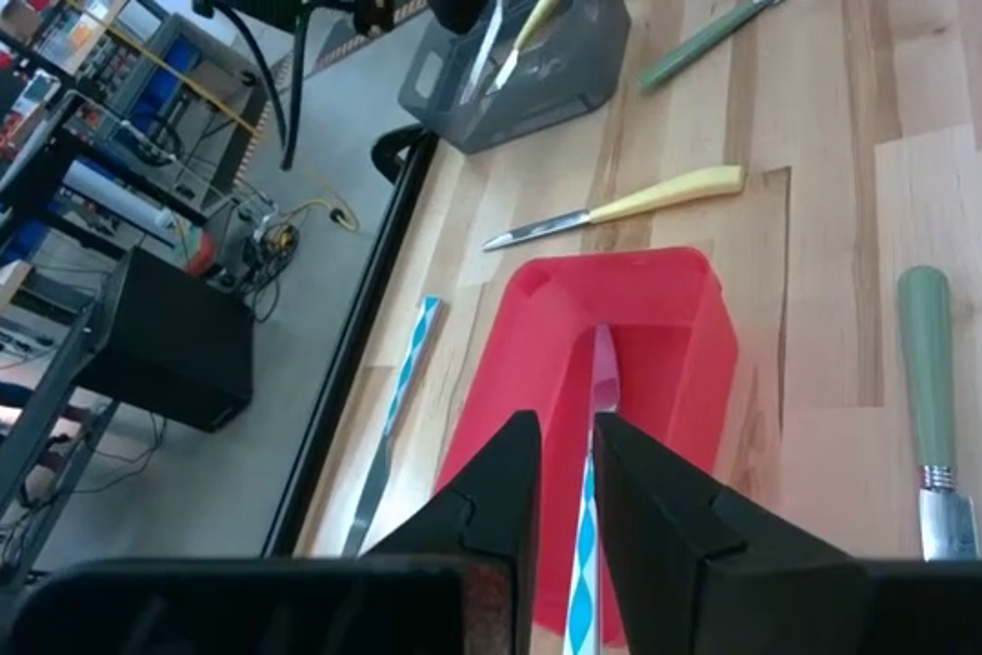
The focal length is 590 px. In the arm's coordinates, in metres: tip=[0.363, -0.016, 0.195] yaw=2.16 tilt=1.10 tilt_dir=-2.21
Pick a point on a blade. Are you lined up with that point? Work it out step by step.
Blade: pixel (950, 537)
Going straight down, the gripper lands at: (809, 620)
Offset right in the image: about 0.059 m
Offset up in the image: about 0.022 m
Image right, in the arm's axes = (cos(yaw), sin(yaw)) = (cos(2.16), sin(2.16)) = (-0.556, 0.831)
Image up, in the arm's axes = (-sin(yaw), cos(yaw)) = (-0.831, -0.556)
Move = offset right * image right + offset up * image up = 0.059 * (-0.556, 0.831) + 0.022 * (-0.831, -0.556) = (-0.051, 0.037) m
Goal = tip + move = (0.363, -0.016) + (-0.051, 0.037) = (0.312, 0.021) m
Length of the move = sqrt((-0.051)^2 + 0.037^2) = 0.063 m
Lined up (within 0.02 m)? 0.063 >= 0.02, so no
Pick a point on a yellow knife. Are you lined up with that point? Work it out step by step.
Yellow knife: pixel (715, 181)
Going straight down, the gripper lands at: (809, 620)
Offset right in the image: about 0.020 m, ignoring height (the point only appears left of the landing spot because of the viewpoint)
Offset up in the image: about 0.246 m
Image right, in the arm's axes = (cos(yaw), sin(yaw)) = (cos(2.16), sin(2.16)) = (-0.556, 0.831)
Image up, in the arm's axes = (-sin(yaw), cos(yaw)) = (-0.831, -0.556)
Move = offset right * image right + offset up * image up = 0.020 * (-0.556, 0.831) + 0.246 * (-0.831, -0.556) = (-0.216, -0.120) m
Goal = tip + move = (0.363, -0.016) + (-0.216, -0.120) = (0.147, -0.136) m
Length of the move = sqrt((-0.216)^2 + (-0.120)^2) = 0.247 m
Lined up (within 0.02 m)? 0.247 >= 0.02, so no
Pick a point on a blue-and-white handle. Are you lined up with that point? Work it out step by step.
Blue-and-white handle: pixel (428, 312)
Going straight down, the gripper lands at: (809, 620)
Offset right in the image: about -0.222 m
Offset up in the image: about 0.257 m
Image right, in the arm's axes = (cos(yaw), sin(yaw)) = (cos(2.16), sin(2.16)) = (-0.556, 0.831)
Image up, in the arm's axes = (-sin(yaw), cos(yaw)) = (-0.831, -0.556)
Move = offset right * image right + offset up * image up = -0.222 * (-0.556, 0.831) + 0.257 * (-0.831, -0.556) = (-0.090, -0.327) m
Goal = tip + move = (0.363, -0.016) + (-0.090, -0.327) = (0.273, -0.343) m
Length of the move = sqrt((-0.090)^2 + (-0.327)^2) = 0.339 m
Lined up (within 0.02 m)? 0.339 >= 0.02, so no
